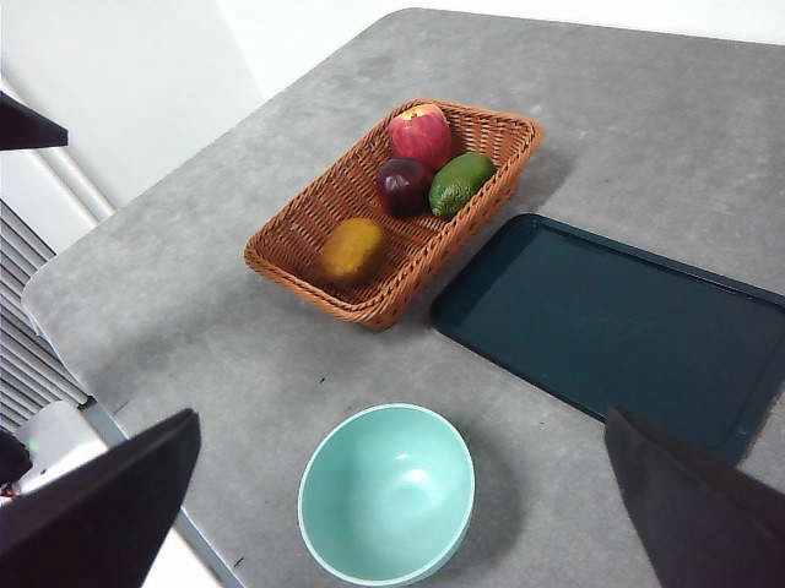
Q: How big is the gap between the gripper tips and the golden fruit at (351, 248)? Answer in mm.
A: about 417 mm
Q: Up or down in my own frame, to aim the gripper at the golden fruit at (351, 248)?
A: down
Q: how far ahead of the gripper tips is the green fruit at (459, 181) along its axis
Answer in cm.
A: about 44.2 cm
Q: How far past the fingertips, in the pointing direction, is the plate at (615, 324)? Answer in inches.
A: about 12.3 in
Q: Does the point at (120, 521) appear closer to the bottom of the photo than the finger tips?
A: yes
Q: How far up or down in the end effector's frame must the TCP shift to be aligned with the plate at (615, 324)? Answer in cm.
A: down 11.8 cm
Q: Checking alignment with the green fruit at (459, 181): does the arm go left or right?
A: right
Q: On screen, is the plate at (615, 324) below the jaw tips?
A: no
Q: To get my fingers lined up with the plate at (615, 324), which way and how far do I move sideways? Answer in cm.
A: right 17.5 cm
